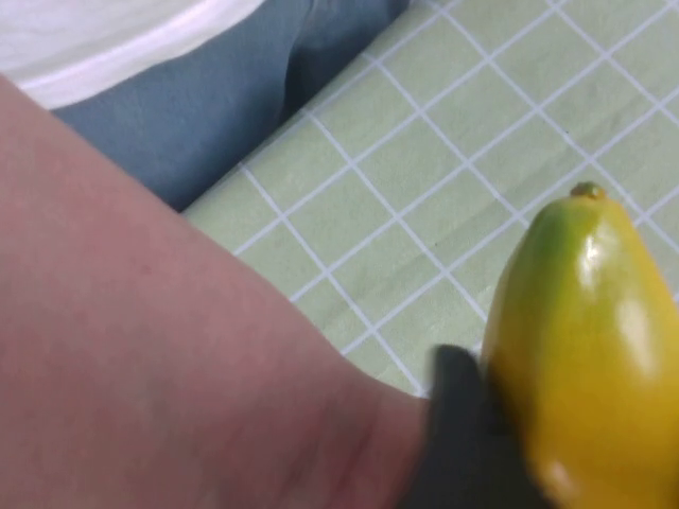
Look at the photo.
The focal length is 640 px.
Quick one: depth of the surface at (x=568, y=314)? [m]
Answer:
0.084 m.
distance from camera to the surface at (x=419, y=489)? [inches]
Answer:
2.6 in.
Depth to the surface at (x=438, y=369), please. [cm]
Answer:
10.1 cm.
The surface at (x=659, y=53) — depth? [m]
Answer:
0.368 m.
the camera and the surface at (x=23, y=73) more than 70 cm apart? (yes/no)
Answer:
No.
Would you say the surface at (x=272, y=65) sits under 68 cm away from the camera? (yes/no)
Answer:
Yes.
